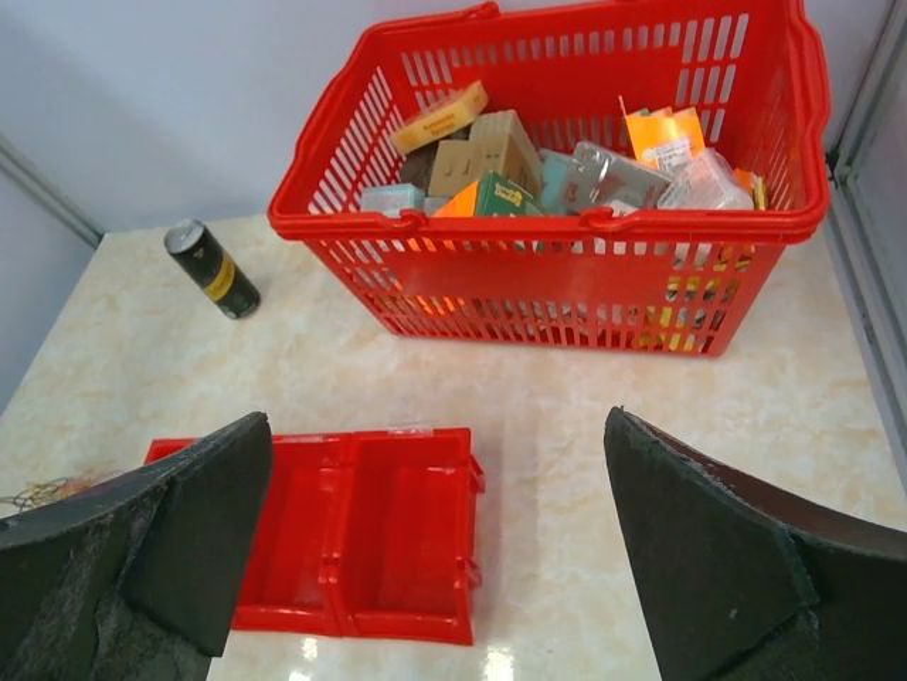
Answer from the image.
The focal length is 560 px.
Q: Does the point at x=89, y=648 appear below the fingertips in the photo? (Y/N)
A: Y
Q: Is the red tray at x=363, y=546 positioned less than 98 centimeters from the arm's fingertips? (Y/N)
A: Y
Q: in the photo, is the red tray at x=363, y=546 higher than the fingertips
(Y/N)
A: N
